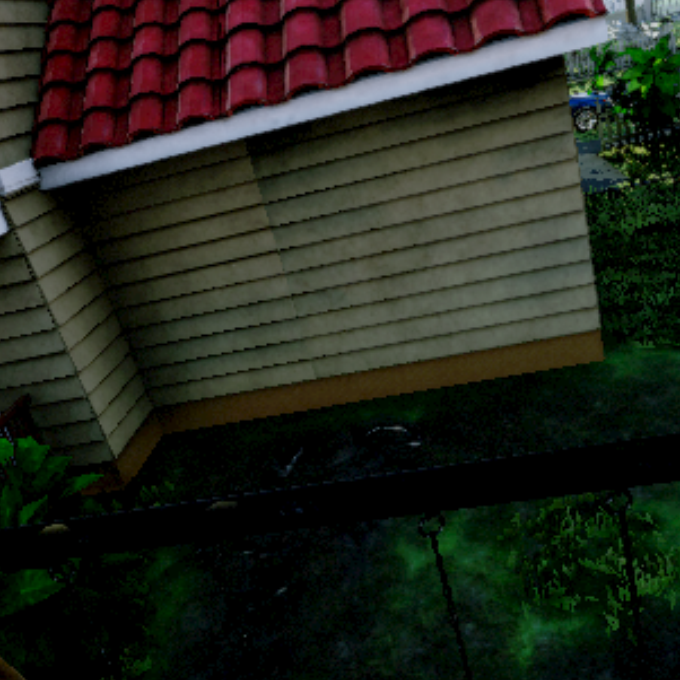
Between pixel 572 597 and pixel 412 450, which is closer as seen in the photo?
pixel 572 597

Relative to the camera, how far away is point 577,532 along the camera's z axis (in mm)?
5227

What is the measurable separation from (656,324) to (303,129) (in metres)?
4.25

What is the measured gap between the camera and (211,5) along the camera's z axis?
6.97m

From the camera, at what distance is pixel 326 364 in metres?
7.87

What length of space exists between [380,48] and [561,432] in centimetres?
369

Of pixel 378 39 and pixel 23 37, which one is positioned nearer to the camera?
pixel 378 39

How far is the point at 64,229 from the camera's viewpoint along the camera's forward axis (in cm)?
723

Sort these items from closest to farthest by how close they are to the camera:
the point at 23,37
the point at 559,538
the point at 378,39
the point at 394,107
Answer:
1. the point at 559,538
2. the point at 378,39
3. the point at 394,107
4. the point at 23,37

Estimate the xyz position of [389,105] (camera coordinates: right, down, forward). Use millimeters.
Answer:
(458, -2180, 6683)

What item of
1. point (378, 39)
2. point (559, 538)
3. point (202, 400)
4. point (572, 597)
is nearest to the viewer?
point (572, 597)

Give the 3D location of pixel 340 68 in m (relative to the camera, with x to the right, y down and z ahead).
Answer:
(0.00, -2.35, 6.23)

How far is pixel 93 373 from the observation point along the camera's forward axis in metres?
7.30

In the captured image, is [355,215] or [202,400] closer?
[355,215]

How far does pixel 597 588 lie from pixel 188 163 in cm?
522

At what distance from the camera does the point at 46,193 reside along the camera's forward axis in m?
7.06

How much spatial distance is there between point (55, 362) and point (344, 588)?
3638 mm

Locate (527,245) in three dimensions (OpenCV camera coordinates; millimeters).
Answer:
(1820, -923, 7040)

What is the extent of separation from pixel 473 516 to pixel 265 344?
3.13 m

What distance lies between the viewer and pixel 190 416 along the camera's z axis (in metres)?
8.39

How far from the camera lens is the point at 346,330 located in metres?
7.68

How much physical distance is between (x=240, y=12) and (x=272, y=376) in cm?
371

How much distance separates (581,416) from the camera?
21.7 feet
